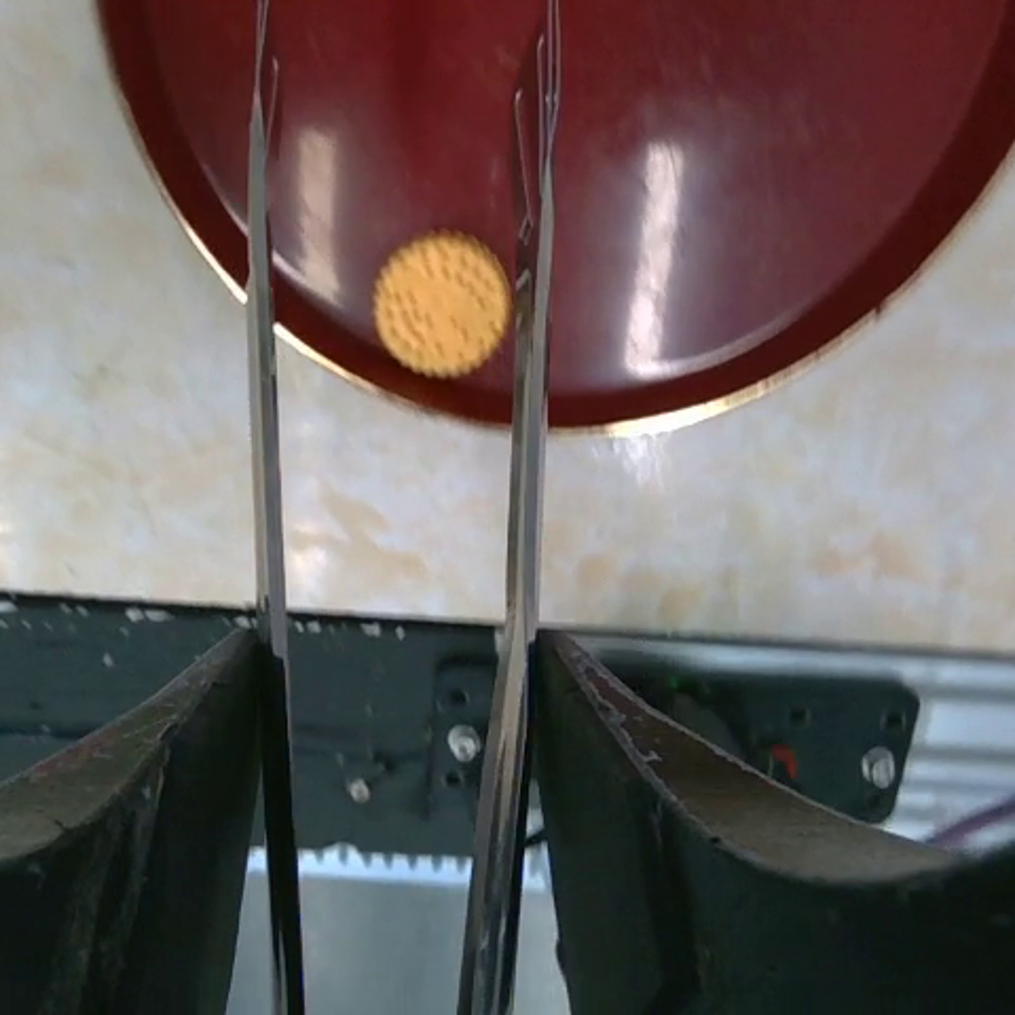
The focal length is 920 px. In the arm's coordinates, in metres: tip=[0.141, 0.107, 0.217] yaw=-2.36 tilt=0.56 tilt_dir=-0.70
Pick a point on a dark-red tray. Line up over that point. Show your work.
Dark-red tray: at (796, 212)
Spot straight below the gripper: (434, 415)
Offset right in the picture ≈ 0.125 m
Offset up in the picture ≈ 0.070 m
Picture right, in the arm's axes = (cos(yaw), sin(yaw)) = (cos(-2.36), sin(-2.36)) = (-0.710, -0.704)
Picture up, in the arm's axes = (-sin(yaw), cos(yaw)) = (0.704, -0.710)
Move = offset right × picture right + offset up × picture up = 0.125 × (-0.710, -0.704) + 0.070 × (0.704, -0.710) = (-0.039, -0.138) m
Target = tip + move = (0.141, 0.107) + (-0.039, -0.138) = (0.102, -0.031) m
Distance to move = √((-0.039)² + (-0.138)²) = 0.143 m
Lined up to begin with (within 0.02 m)? 0.143 ≥ 0.02, so no
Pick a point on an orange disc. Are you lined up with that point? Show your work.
Orange disc: at (440, 303)
Spot straight below the gripper: (434, 415)
Offset right in the picture ≈ 0.002 m
Offset up in the picture ≈ 0.037 m
Picture right, in the arm's axes = (cos(yaw), sin(yaw)) = (cos(-2.36), sin(-2.36)) = (-0.710, -0.704)
Picture up, in the arm's axes = (-sin(yaw), cos(yaw)) = (0.704, -0.710)
Move = offset right × picture right + offset up × picture up = 0.002 × (-0.710, -0.704) + 0.037 × (0.704, -0.710) = (0.025, -0.028) m
Target = tip + move = (0.141, 0.107) + (0.025, -0.028) = (0.166, 0.079) m
Distance to move = √(0.025² + (-0.028)²) = 0.038 m
Lined up (within 0.02 m)? 0.038 ≥ 0.02, so no
